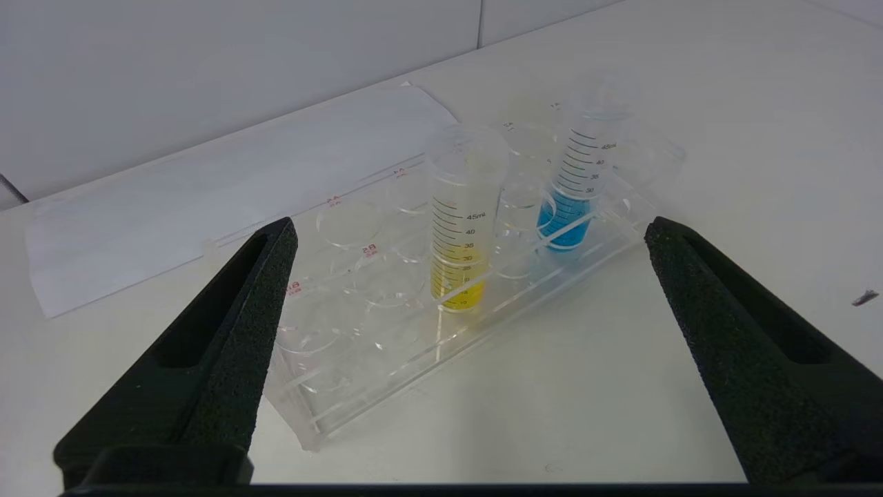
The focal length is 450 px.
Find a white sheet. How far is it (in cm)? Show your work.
Position in the image: (206, 186)
Edge pixels: (28, 266), (438, 102)
Size in the image = sqrt((438 - 28)**2 + (266 - 102)**2) = 442 px
Actual size ~ 30.9 cm
Depth = focal length * actual size / size in the image = 450 * 30.9 / 442 = 31.5 cm
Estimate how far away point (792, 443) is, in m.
0.069
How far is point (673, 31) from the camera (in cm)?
48.6
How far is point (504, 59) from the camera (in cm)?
43.7
